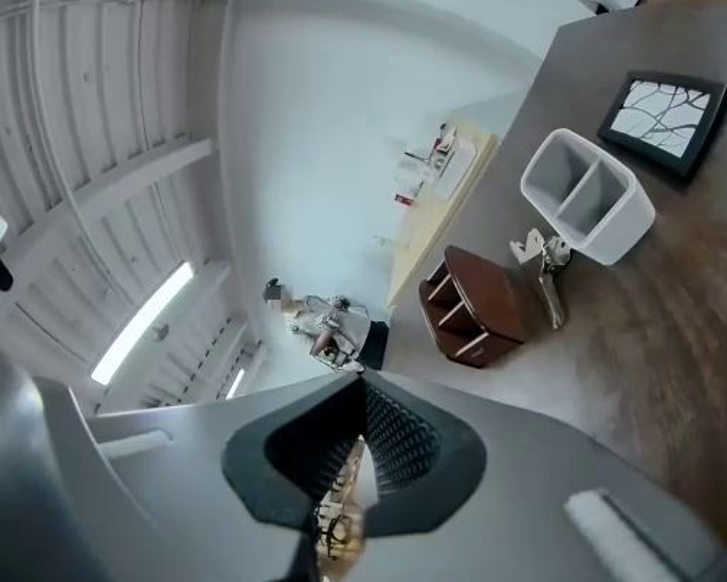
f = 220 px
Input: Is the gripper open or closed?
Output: Partly open
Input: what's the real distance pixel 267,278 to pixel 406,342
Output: Around 268 centimetres
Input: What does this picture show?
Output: A tilted wide-angle view past a gripper shows a tabletop with a white divided container, a brown wooden organizer, a metal object and a black-framed picture, with a person and a counter in the background.
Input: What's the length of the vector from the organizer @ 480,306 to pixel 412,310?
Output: Around 53 centimetres
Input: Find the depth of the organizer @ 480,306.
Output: Around 25 centimetres
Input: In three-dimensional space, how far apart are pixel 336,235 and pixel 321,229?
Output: Around 16 centimetres
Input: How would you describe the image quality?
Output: The image is slightly soft and grainy, with wide-angle distortion and bright ceiling lights.
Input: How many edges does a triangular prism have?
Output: Nine
